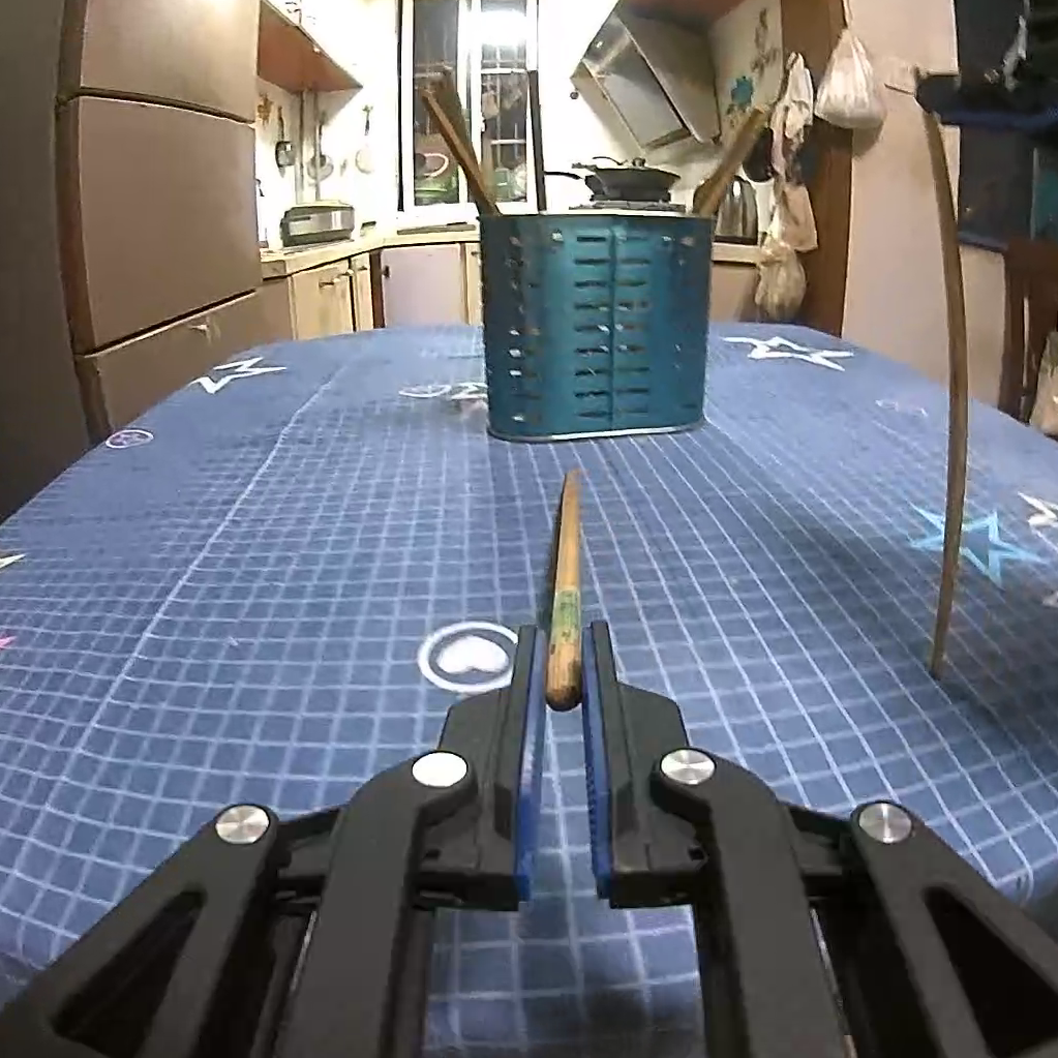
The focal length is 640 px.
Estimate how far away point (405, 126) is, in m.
3.045
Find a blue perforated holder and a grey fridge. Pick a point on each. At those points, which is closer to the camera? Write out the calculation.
Blue perforated holder: pixel (598, 303), depth ~ 36.8 cm
Grey fridge: pixel (69, 257), depth ~ 58.4 cm
Depths: 36.8 < 58.4
Closer: blue perforated holder
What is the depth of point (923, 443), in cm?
39.2
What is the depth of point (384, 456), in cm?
37.6
